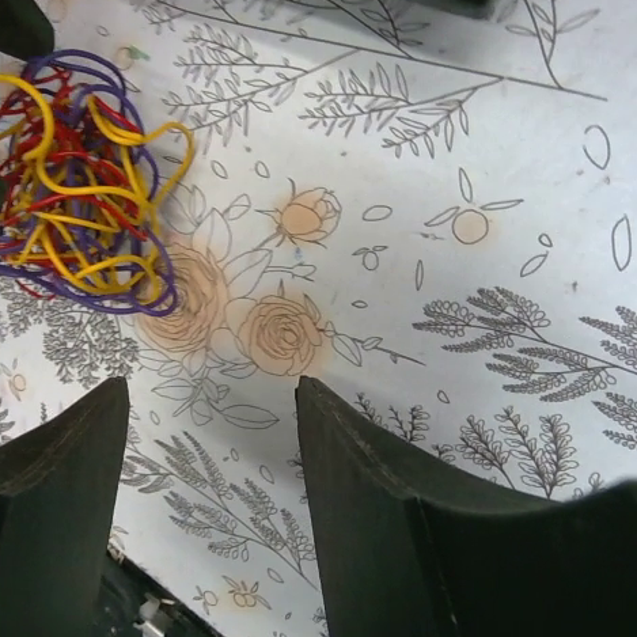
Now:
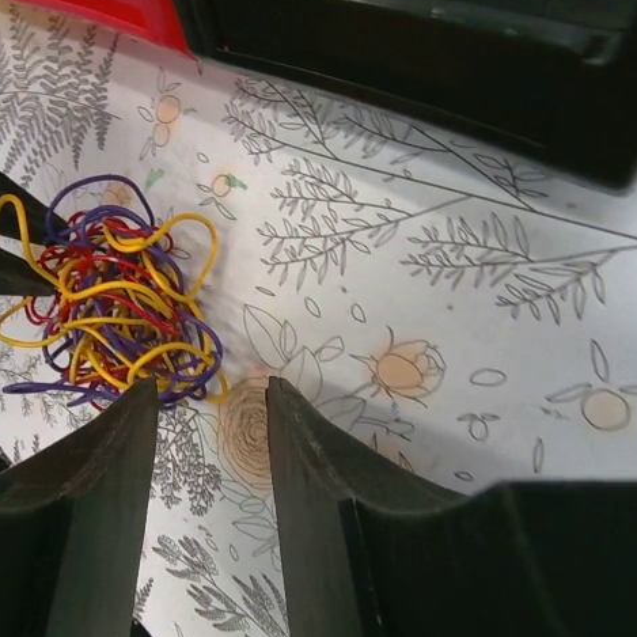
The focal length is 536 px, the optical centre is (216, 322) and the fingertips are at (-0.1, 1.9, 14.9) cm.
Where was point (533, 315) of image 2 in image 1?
[412, 152]
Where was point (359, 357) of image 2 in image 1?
[264, 211]
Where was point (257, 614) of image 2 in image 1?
[180, 470]
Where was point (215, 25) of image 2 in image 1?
out of view
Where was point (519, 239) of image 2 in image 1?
[400, 85]
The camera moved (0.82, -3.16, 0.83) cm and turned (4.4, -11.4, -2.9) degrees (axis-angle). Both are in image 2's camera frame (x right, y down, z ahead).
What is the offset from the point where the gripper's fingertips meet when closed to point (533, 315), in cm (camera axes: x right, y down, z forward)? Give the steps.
In image 1: (412, 152)
Lens distortion: small
With the camera's turn undone = (412, 152) rotated by (-4.4, 11.4, 2.9) degrees = (547, 195)
Shift in y = 195 - 315 = -120 px
Pixels from centre = 195 - 322 = -127 px
Depth = (focal length * move down - pixels from centre * move ahead) / shift = (536 * (-3.16) - (-127) * 0.83) / (-120) = (-1693.76 - (-105.41)) / (-120) = -1588.35 / (-120) = 13.2 cm
Right of the camera = (x - centre x) * depth / focal length = (533 - 216) * 13.2 / 536 = 7.8 cm
Down from the camera = (y - centre y) * depth / focal length = (315 - 322) * 13.2 / 536 = -0.2 cm
Offset = (right, down, depth) - fingertips = (7.8, -0.2, 13.2) - (-0.1, 1.9, 14.9) = (7.9, -2.1, -1.7) cm
Would the fingertips close on that exact spot? no
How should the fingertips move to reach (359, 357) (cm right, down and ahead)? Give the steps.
In image 1: (264, 211)
Lens distortion: small
With the camera's turn undone = (264, 211) rotated by (-4.4, 11.4, 2.9) degrees = (378, 255)
Shift in y = 255 - 357 = -102 px
Pixels from centre = 255 - 322 = -67 px
Depth = (focal length * move down - pixels from centre * move ahead) / shift = (536 * (-3.16) - (-67) * 0.83) / (-102) = (-1693.76 - (-55.61)) / (-102) = -1638.15 / (-102) = 16.1 cm
Right of the camera = (x - centre x) * depth / focal length = (359 - 216) * 16.1 / 536 = 4.3 cm
Down from the camera = (y - centre y) * depth / focal length = (357 - 322) * 16.1 / 536 = 1.1 cm
Offset = (right, down, depth) - fingertips = (4.3, 1.1, 16.1) - (-0.1, 1.9, 14.9) = (4.4, -0.8, 1.2) cm
Would the fingertips close on that exact spot? maybe
